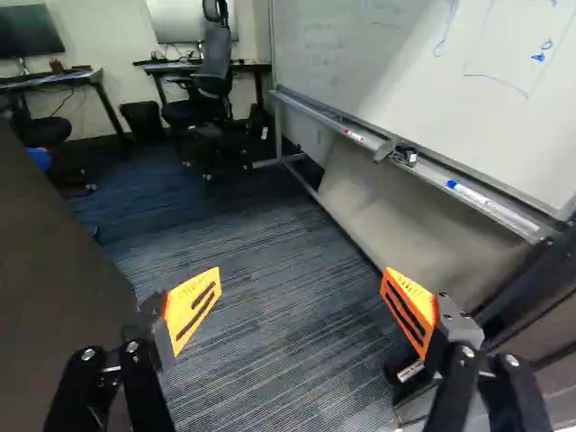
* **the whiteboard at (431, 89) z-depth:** 62.3 cm
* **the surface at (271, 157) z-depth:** 232.3 cm
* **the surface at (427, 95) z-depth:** 63.9 cm
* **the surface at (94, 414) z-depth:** 8.6 cm
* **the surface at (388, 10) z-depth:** 67.2 cm
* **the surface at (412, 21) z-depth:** 61.2 cm
